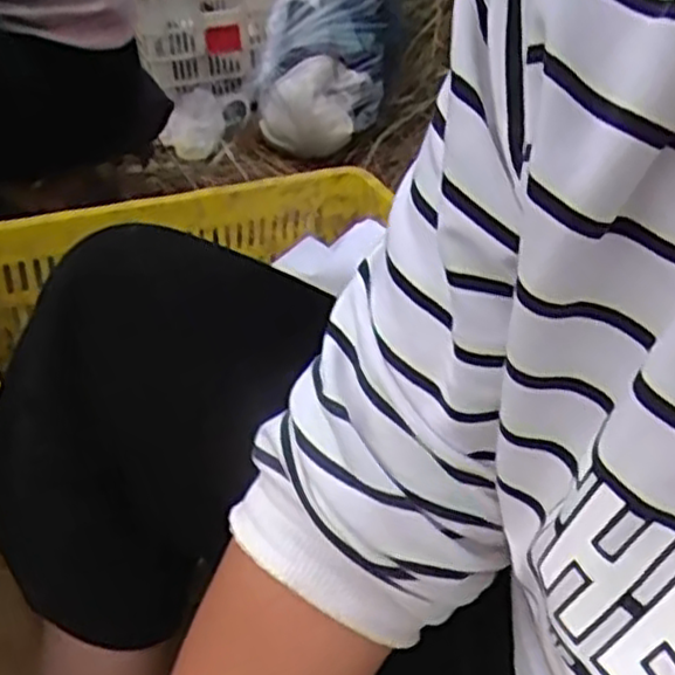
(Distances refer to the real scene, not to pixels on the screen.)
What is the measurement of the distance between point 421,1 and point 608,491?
5.400 ft

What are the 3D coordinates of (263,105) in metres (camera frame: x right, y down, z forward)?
(-0.146, -0.457, 1.611)

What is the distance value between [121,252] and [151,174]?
1.043m

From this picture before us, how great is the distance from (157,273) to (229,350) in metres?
0.064

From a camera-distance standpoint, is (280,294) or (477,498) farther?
(280,294)

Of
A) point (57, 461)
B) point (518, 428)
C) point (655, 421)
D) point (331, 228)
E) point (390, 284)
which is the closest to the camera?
point (655, 421)

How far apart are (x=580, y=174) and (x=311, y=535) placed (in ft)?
0.586

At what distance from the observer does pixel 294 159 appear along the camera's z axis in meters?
1.651

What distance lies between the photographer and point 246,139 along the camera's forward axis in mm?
1611

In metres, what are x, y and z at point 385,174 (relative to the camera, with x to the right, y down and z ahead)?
(0.090, -0.305, 1.540)

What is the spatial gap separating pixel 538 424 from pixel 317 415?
3.60 inches

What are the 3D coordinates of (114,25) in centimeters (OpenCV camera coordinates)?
(-31.2, -43.5, 113.5)

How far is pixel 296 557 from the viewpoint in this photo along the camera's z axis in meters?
0.318

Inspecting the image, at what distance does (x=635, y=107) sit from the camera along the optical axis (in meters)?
0.200

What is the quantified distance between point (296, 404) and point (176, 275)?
20.0cm

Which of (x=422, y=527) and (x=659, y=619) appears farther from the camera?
(x=422, y=527)

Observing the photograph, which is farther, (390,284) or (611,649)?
(390,284)

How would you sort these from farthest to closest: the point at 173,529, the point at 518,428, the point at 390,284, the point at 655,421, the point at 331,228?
1. the point at 331,228
2. the point at 173,529
3. the point at 390,284
4. the point at 518,428
5. the point at 655,421

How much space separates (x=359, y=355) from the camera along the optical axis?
29.7 cm

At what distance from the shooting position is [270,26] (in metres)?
1.517

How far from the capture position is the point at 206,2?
1.726 metres

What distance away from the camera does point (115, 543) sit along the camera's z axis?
498mm

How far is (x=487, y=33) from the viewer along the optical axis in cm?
23.9
